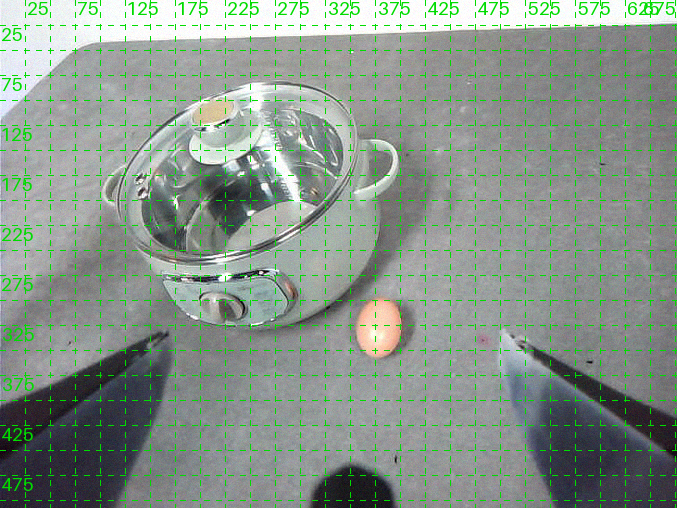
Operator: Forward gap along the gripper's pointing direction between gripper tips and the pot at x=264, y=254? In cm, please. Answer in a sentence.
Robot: The approach depth from the fingertips to the pot at x=264, y=254 is about 24.8 cm.
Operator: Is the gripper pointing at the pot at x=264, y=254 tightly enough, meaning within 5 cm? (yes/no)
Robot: No.
